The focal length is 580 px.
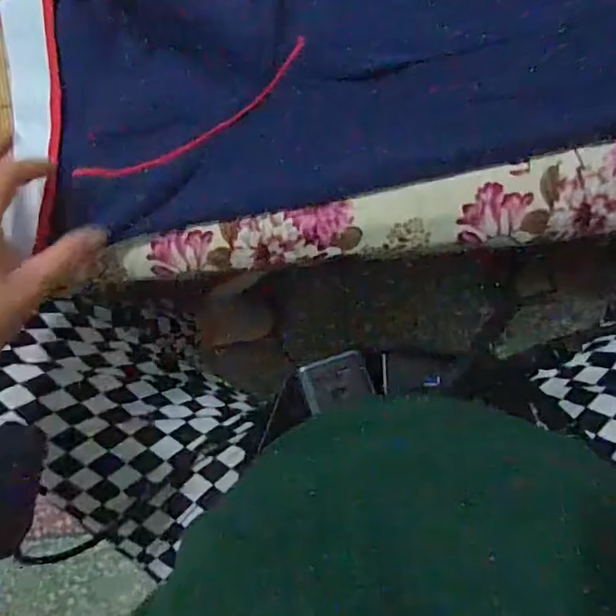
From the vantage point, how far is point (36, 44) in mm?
416

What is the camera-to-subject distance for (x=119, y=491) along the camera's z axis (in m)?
0.459

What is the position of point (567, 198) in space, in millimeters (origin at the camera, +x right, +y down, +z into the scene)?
(184, -82, 424)

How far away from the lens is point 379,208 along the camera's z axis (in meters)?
0.420

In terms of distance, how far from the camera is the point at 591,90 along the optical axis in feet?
1.330

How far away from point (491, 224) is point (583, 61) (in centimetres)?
12.7

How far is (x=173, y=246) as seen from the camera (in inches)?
17.31

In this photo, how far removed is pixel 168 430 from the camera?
1.593ft

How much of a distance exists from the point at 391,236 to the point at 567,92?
15.7 centimetres

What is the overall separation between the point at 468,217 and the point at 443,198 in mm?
24

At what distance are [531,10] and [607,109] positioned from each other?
8.8 centimetres

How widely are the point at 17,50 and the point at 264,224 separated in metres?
0.236

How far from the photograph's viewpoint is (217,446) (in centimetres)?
50.0

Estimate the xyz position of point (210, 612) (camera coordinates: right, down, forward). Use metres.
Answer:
(-0.069, 0.206, 0.424)

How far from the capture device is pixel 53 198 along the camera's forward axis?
16.48 inches

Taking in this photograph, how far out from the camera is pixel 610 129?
41.2 centimetres

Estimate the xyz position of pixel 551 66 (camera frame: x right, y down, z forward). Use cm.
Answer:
(17.0, -17.2, 40.5)
